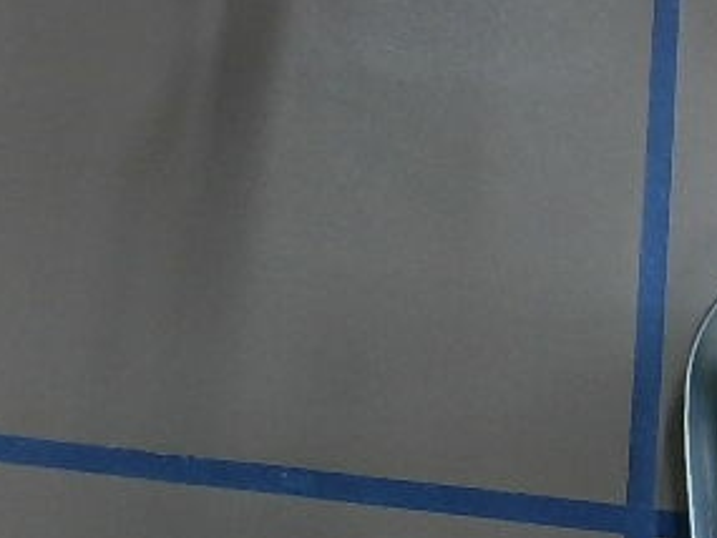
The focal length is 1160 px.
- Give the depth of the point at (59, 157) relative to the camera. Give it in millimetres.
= 445
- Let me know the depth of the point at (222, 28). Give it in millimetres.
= 457
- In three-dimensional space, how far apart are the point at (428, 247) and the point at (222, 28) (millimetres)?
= 120
